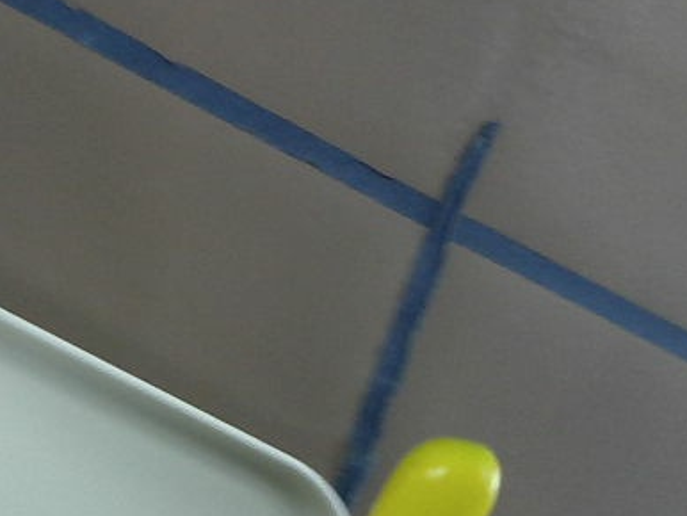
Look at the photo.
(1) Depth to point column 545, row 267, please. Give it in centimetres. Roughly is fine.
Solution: About 29 centimetres
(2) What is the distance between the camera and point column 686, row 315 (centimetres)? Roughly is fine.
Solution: About 31 centimetres
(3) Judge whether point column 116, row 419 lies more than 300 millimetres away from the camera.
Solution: No
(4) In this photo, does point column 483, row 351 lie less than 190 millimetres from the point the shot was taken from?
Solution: No
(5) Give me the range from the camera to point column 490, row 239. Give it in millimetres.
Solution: About 282 millimetres
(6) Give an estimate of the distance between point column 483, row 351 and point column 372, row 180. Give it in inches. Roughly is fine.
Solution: About 3 inches
